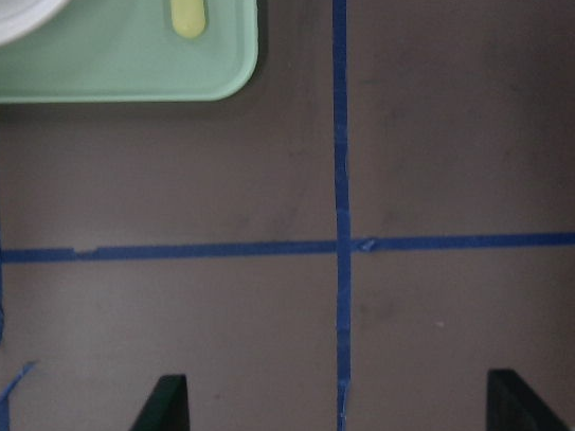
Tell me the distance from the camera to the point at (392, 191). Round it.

14 inches.

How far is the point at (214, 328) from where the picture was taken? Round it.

14 inches.

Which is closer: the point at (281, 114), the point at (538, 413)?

The point at (538, 413).

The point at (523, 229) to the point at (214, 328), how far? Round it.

9 inches.

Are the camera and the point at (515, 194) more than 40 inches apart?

No.

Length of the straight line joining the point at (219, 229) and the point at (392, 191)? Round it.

5 inches.

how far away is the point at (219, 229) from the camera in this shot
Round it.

14 inches.

